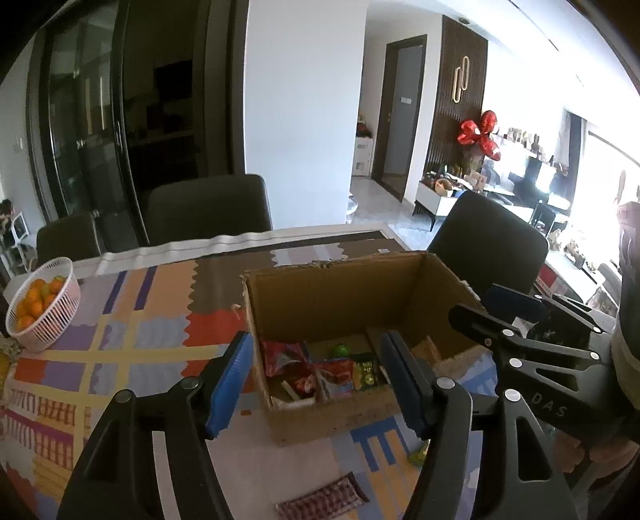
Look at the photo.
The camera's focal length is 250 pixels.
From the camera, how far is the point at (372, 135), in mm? 3087 mm
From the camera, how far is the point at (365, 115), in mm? 3142 mm
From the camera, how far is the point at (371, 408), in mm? 186 mm
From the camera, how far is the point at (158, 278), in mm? 442 mm
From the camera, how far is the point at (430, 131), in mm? 1943 mm
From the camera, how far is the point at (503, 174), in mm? 2558 mm
